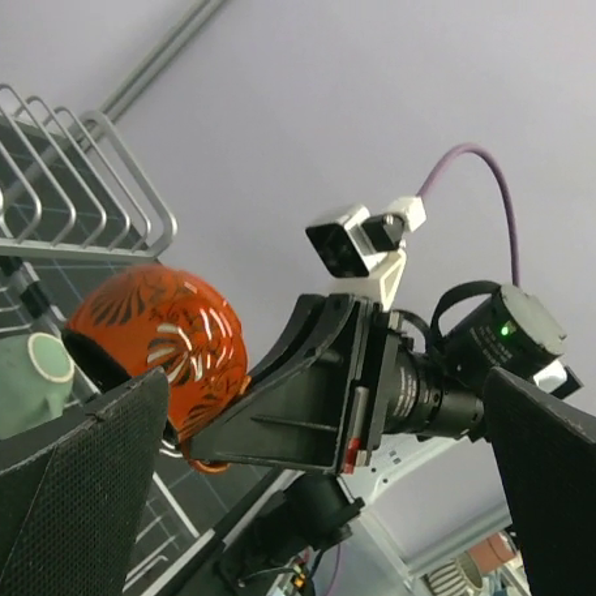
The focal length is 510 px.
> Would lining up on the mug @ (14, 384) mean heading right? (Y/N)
N
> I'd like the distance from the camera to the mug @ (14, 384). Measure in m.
0.410 meters
